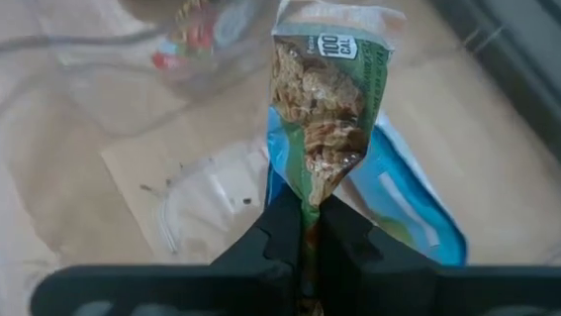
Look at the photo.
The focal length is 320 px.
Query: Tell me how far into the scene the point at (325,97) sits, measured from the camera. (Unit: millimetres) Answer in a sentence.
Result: The z-distance from the camera to the point at (325,97) is 89 millimetres.
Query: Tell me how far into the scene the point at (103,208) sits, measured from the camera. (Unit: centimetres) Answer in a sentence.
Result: The point at (103,208) has a depth from the camera of 18.3 centimetres.
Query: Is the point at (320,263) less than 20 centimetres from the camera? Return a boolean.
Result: True
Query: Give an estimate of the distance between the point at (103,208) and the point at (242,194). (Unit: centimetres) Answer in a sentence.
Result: The vector from the point at (103,208) to the point at (242,194) has a length of 8.0 centimetres.
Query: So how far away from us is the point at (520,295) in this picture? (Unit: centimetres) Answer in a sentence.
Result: The point at (520,295) is at a depth of 3.5 centimetres.
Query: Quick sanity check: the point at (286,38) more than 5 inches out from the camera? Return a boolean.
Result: False
